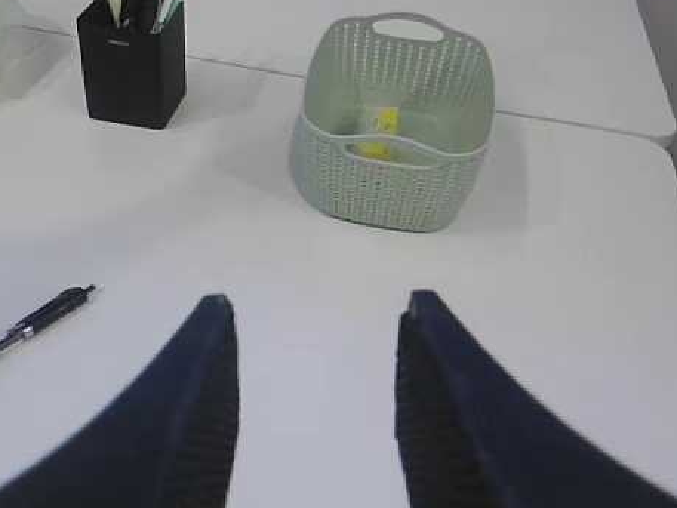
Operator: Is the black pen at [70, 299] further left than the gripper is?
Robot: yes
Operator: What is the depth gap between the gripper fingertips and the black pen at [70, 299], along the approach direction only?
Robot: That'd be 32.5 cm.
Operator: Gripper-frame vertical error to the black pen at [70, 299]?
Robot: The gripper should go 22.3 cm down.
